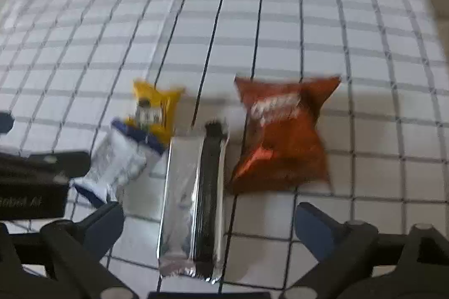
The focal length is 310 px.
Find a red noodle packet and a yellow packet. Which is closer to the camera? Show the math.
Red noodle packet: pixel (285, 155), depth ≈ 21.2 cm
Yellow packet: pixel (155, 110), depth ≈ 26.3 cm
Comparison: 21.2 < 26.3
Closer to the camera: red noodle packet
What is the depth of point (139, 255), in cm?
23.3
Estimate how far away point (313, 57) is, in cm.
29.4
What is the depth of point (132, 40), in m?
0.341
